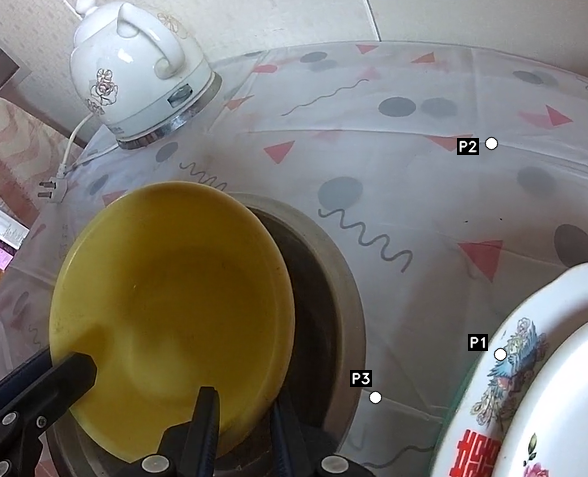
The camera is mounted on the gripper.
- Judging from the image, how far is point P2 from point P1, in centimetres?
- 16.8cm
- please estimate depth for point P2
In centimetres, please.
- 21.5cm
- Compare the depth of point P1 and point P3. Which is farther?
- point P3
